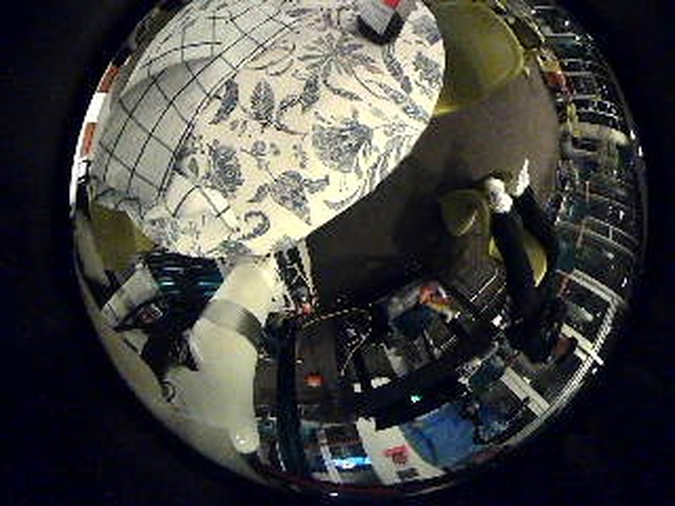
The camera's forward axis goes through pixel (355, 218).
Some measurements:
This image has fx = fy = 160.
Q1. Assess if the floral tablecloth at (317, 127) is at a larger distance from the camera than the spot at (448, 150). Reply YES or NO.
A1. NO

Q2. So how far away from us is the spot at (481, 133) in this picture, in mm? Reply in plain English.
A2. From the lens, the spot at (481, 133) is about 1172 mm away.

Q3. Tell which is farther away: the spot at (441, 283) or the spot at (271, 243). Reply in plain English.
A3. Of the spot at (441, 283) and the spot at (271, 243), the more remote from the camera is the spot at (441, 283).

